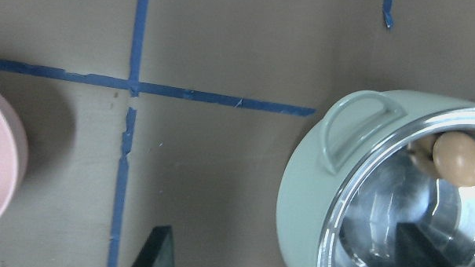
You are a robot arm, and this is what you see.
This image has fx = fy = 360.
[request] Range to the egg at column 459, row 159 in cm? Leave out the unit.
[reply] 32.9
[request] Sideways adjustment for the egg at column 459, row 159 in cm?
[reply] right: 17.3
